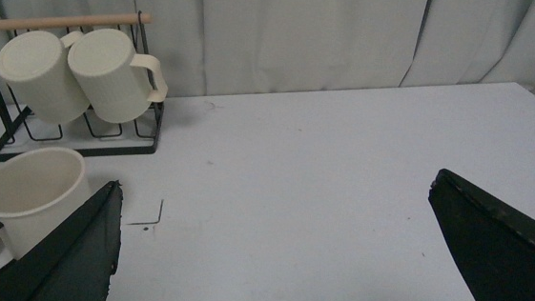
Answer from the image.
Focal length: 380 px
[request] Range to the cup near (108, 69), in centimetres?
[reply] 42.1
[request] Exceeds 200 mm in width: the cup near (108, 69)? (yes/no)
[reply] no
